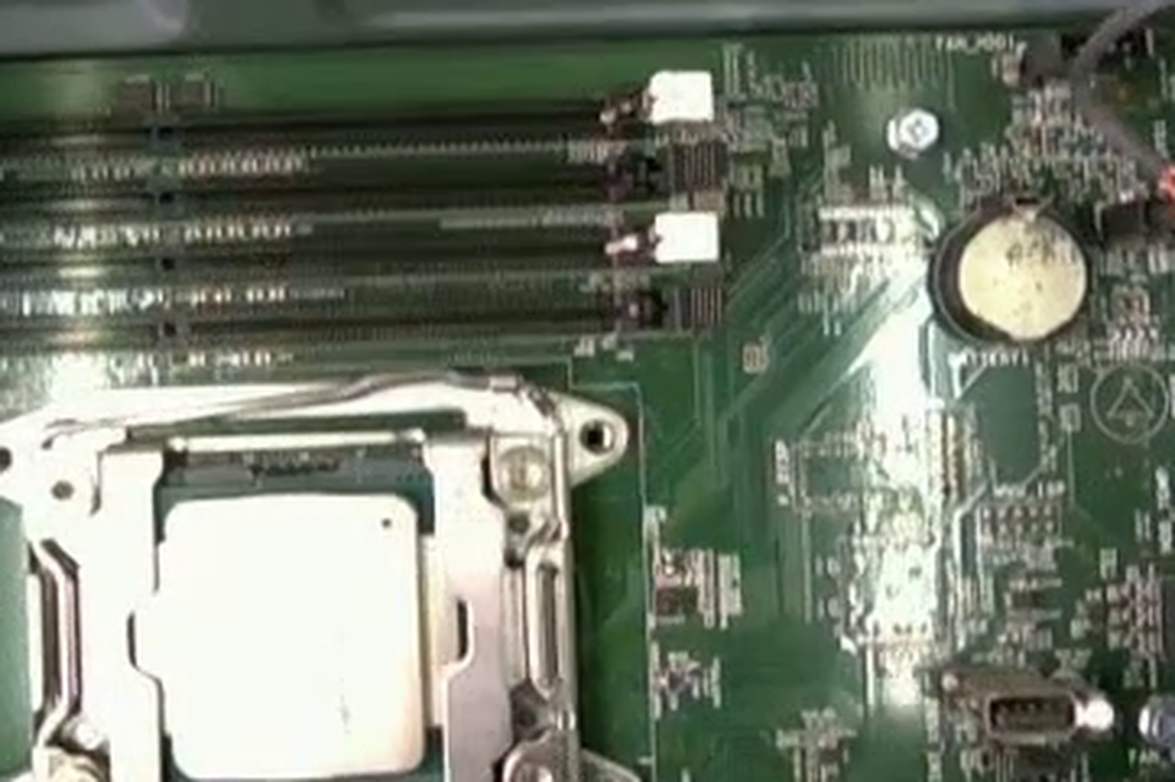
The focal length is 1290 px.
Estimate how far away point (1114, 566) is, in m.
0.20
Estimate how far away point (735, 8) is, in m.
0.20
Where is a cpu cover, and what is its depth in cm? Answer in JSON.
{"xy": [537, 588], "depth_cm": 19.4}
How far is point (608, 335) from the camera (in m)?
0.20
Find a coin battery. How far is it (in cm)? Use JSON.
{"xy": [1007, 270], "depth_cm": 19.7}
